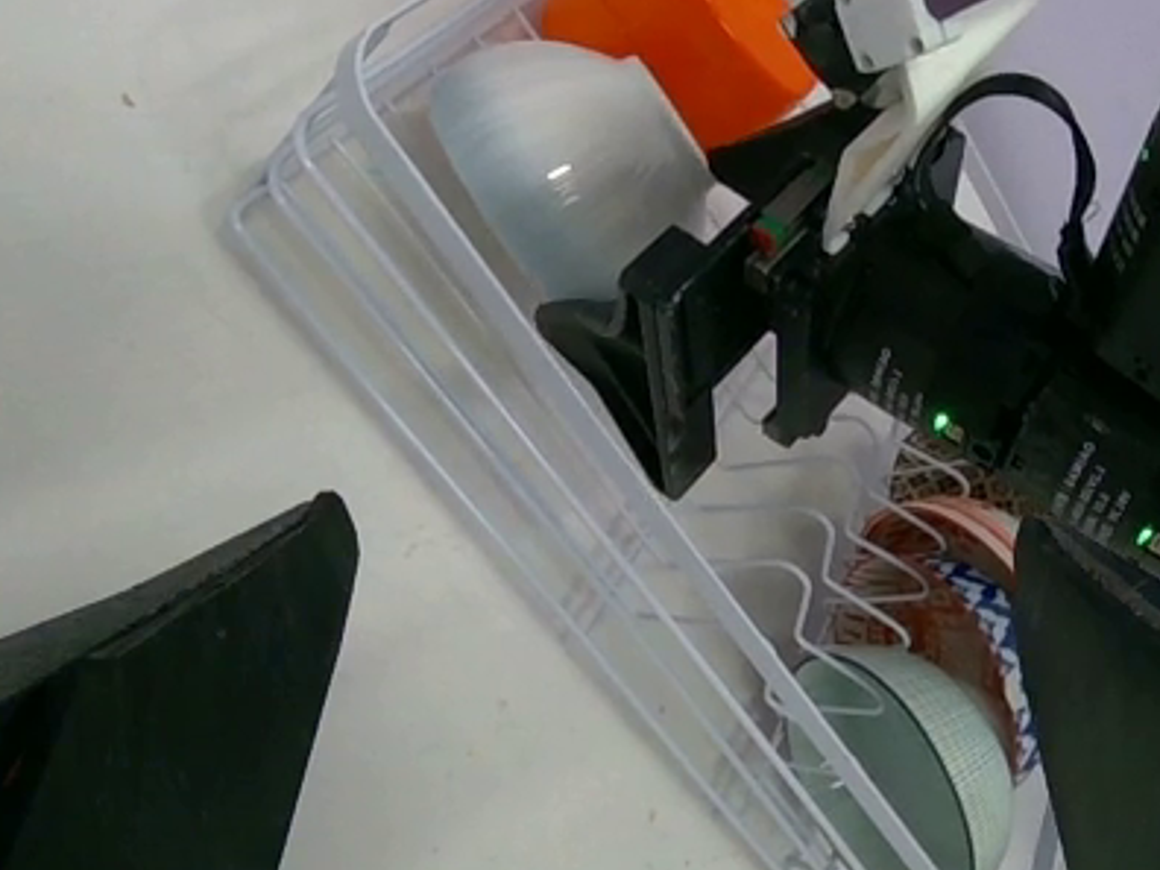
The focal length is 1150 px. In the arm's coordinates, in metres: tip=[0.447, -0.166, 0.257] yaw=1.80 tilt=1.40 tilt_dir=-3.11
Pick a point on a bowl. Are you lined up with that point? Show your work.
Bowl: at (575, 159)
Where the gripper would land if lowered straight down: (19, 718)
Gap right in the picture ≈ 0.093 m
Gap up in the picture ≈ 0.182 m
Picture right, in the arm's axes = (cos(yaw), sin(yaw)) = (cos(1.80), sin(1.80)) = (-0.227, 0.974)
Picture up, in the arm's axes = (-sin(yaw), cos(yaw)) = (-0.974, -0.227)
Move = gap right × picture right + gap up × picture up = 0.093 × (-0.227, 0.974) + 0.182 × (-0.974, -0.227) = (-0.198, 0.049) m
New position = tip + move = (0.447, -0.166) + (-0.198, 0.049) = (0.249, -0.117) m
Distance to move = √((-0.198)² + 0.049²) = 0.204 m
Lined up (within 0.02 m)? 0.204 ≥ 0.02, so no
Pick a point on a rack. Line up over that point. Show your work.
Rack: at (569, 511)
Where the gripper would land if lowered straight down: (19, 718)
Gap right in the picture ≈ 0.180 m
Gap up in the picture ≈ 0.105 m
Picture right, in the arm's axes = (cos(yaw), sin(yaw)) = (cos(1.80), sin(1.80)) = (-0.227, 0.974)
Picture up, in the arm's axes = (-sin(yaw), cos(yaw)) = (-0.974, -0.227)
Move = gap right × picture right + gap up × picture up = 0.180 × (-0.227, 0.974) + 0.105 × (-0.974, -0.227) = (-0.143, 0.151) m
New position = tip + move = (0.447, -0.166) + (-0.143, 0.151) = (0.304, -0.015) m
Distance to move = √((-0.143)² + 0.151²) = 0.208 m
Lined up already (within 0.02 m)? 0.208 ≥ 0.02, so no
